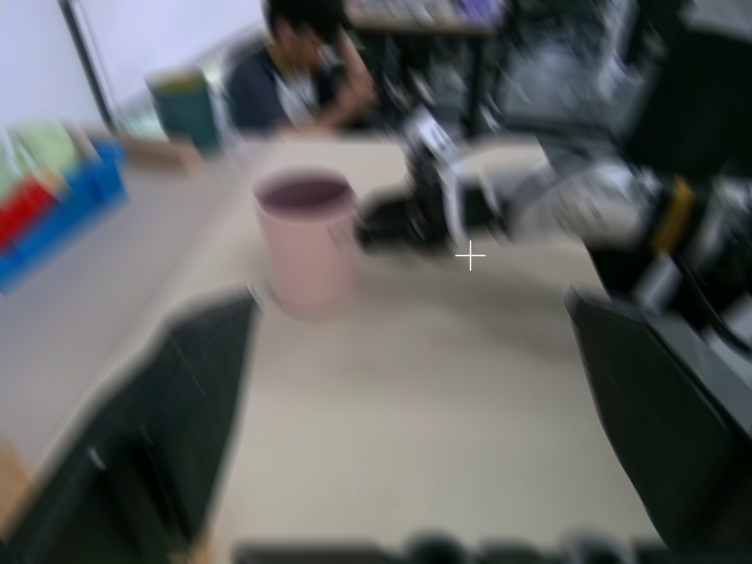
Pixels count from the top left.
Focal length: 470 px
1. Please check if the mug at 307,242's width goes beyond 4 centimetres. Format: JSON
{"result": true}
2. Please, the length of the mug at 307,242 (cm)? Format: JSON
{"result_cm": 12.4}
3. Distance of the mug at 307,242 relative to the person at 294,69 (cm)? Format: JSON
{"result_cm": 109.7}
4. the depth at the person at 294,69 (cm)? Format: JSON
{"result_cm": 129.0}
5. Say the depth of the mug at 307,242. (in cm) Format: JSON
{"result_cm": 36.6}
